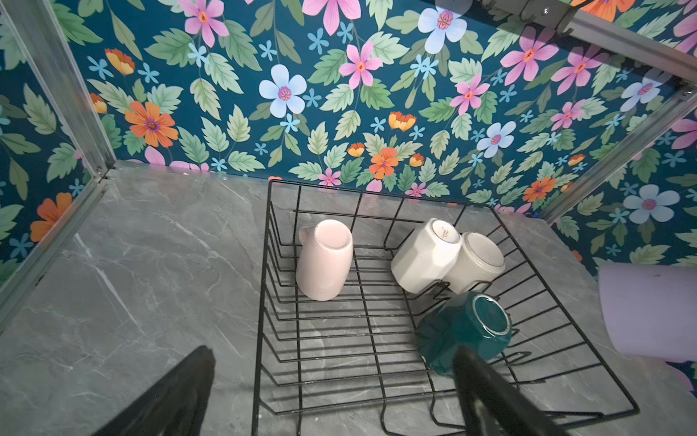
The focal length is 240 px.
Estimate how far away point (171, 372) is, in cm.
7.9
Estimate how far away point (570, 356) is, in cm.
45.6
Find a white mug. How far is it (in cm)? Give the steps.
Position in the image: (427, 255)
Edge pixels: (401, 286), (452, 226)
Size in pixels = sqrt((452 - 401)^2 + (286 - 226)^2) = 79 px
Actual size: about 12.7 cm
Depth = focal length * actual size / size in pixels = 240 * 12.7 / 79 = 38.6 cm
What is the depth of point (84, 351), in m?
0.29
